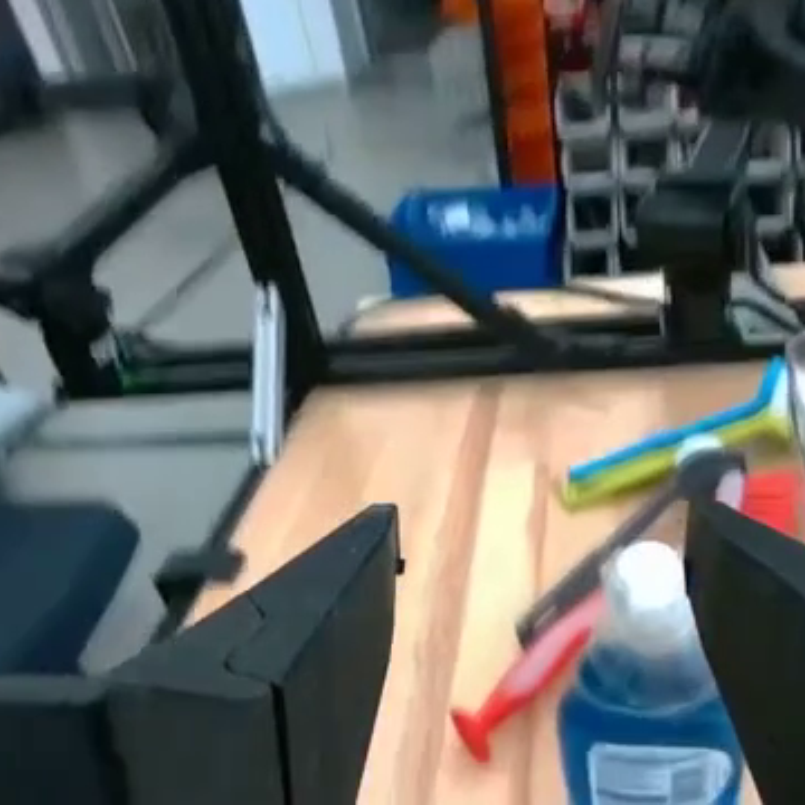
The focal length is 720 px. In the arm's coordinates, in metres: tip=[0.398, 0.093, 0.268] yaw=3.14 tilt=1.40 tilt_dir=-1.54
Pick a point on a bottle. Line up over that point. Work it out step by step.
Bottle: at (645, 723)
Where the gripper would land: below the image
Offset right in the image ≈ 0.026 m
Offset up in the image ≈ 0.079 m
Image right, in the arm's axes = (cos(yaw), sin(yaw)) = (cos(3.14), sin(3.14)) = (-1.000, 0.002)
Image up, in the arm's axes = (-sin(yaw), cos(yaw)) = (-0.002, -1.000)
Move = offset right × image right + offset up × image up = 0.026 × (-1.000, 0.002) + 0.079 × (-0.002, -1.000) = (-0.026, -0.079) m
Goal = tip + move = (0.398, 0.093) + (-0.026, -0.079) = (0.372, 0.014) m
Length of the move = √((-0.026)² + (-0.079)²) = 0.083 m
Already lined up (within 0.02 m)? 0.083 ≥ 0.02, so no
